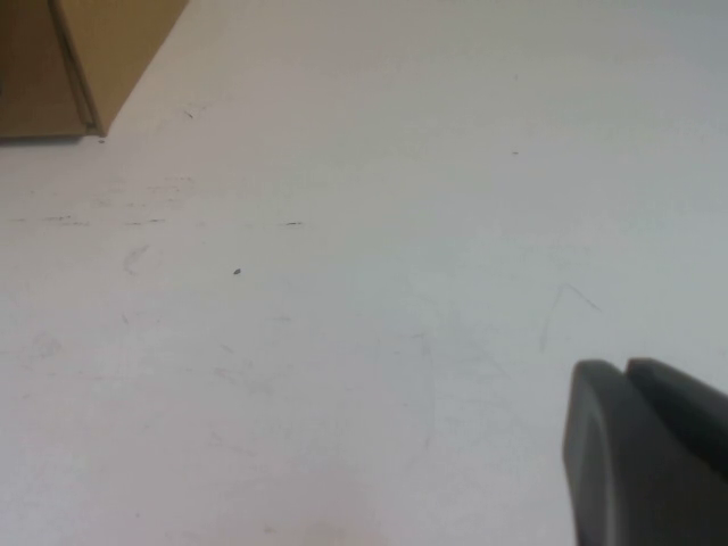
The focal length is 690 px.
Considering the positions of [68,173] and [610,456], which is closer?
[610,456]

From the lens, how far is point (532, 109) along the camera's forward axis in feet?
1.459

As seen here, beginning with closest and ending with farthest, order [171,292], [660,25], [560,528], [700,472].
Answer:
[700,472]
[560,528]
[171,292]
[660,25]

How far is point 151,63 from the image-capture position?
519mm

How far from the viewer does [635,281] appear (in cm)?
31.9

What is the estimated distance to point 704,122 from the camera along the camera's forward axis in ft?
1.389

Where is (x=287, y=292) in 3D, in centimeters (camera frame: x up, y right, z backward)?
(-0.6, -3.2, -32.3)

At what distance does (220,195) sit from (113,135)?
104 mm

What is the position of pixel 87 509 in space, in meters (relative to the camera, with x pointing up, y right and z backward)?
(-0.080, -0.094, -0.244)

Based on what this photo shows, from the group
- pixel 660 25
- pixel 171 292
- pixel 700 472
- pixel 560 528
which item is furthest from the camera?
pixel 660 25

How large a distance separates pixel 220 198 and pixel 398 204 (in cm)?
10.0

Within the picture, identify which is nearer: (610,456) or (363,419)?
(610,456)

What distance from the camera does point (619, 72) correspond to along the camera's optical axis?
0.479m

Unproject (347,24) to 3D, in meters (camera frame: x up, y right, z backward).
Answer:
(0.210, -0.006, -0.564)

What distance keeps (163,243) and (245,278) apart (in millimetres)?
53

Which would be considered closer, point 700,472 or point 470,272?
point 700,472

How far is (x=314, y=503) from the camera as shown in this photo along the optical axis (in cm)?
24.1

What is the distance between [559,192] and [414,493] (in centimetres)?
20.1

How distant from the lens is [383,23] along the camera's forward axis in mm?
563

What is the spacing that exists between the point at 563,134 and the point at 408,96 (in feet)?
0.355

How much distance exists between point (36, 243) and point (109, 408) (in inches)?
5.02

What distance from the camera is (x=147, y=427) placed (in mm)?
269

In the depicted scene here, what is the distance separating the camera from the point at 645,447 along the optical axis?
2.83 inches
